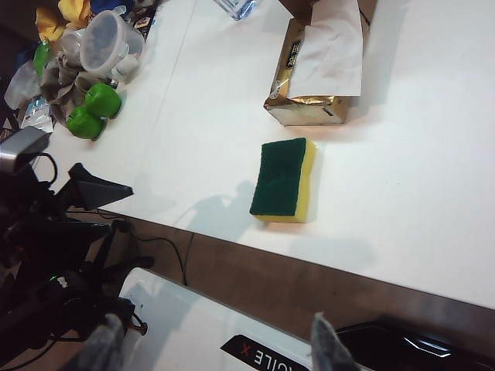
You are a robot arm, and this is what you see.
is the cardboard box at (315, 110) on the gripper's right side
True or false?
True
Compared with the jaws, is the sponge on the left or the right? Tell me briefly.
The sponge? right.
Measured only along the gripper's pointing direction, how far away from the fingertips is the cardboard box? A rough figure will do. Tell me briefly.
Roughly 35 cm.
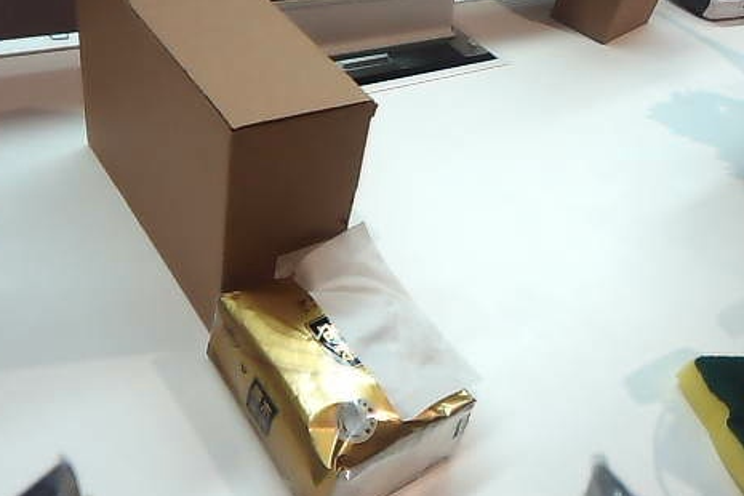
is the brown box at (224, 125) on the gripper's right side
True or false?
False
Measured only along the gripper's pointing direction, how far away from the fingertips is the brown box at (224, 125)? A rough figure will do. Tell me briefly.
Roughly 28 cm.
